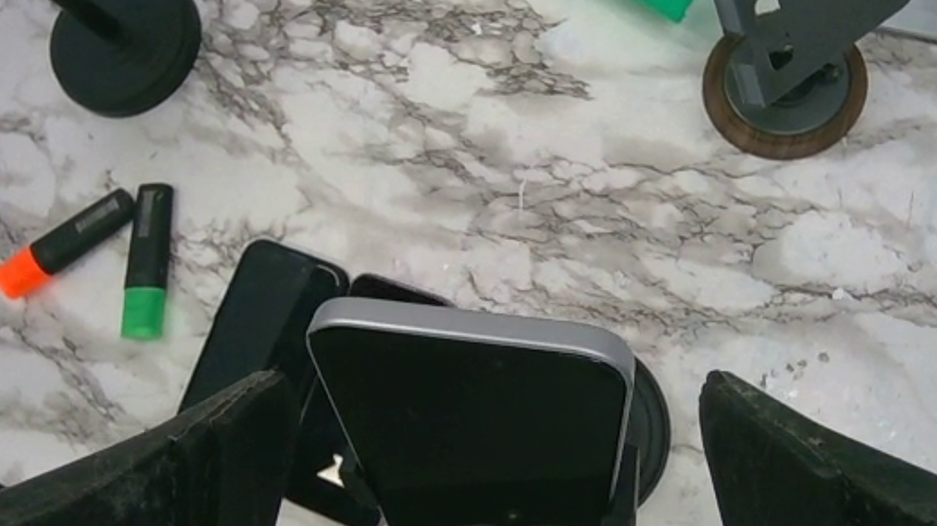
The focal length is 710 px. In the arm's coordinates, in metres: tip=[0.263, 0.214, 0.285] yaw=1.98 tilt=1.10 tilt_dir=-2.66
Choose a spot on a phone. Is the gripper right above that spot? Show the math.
Phone: at (485, 422)
Going straight down, the gripper lands at: (493, 389)
Error right in the image ≈ -0.006 m
Error up in the image ≈ -0.005 m
Image right, in the arm's axes = (cos(yaw), sin(yaw)) = (cos(1.98), sin(1.98)) = (-0.398, 0.917)
Image up, in the arm's axes = (-sin(yaw), cos(yaw)) = (-0.917, -0.398)
Move = error right × image right + error up × image up = -0.006 × (-0.398, 0.917) + (-0.005) × (-0.917, -0.398) = (0.007, -0.004) m
New position = tip + move = (0.263, 0.214) + (0.007, -0.004) = (0.270, 0.210) m
Length of the move = √(0.007² + (-0.004)²) = 0.008 m
Lined up (within 0.02 m)? 0.008 < 0.02, so yes
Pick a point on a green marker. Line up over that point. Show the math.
Green marker: at (148, 260)
Going straight down, the gripper lands at: (493, 389)
Error right in the image ≈ -0.283 m
Error up in the image ≈ 0.117 m
Image right, in the arm's axes = (cos(yaw), sin(yaw)) = (cos(1.98), sin(1.98)) = (-0.398, 0.917)
Image up, in the arm's axes = (-sin(yaw), cos(yaw)) = (-0.917, -0.398)
Move = error right × image right + error up × image up = -0.283 × (-0.398, 0.917) + 0.117 × (-0.917, -0.398) = (0.005, -0.306) m
New position = tip + move = (0.263, 0.214) + (0.005, -0.306) = (0.268, -0.092) m
Length of the move = √(0.005² + (-0.306)²) = 0.306 m
Lined up already (within 0.02 m)? 0.306 ≥ 0.02, so no
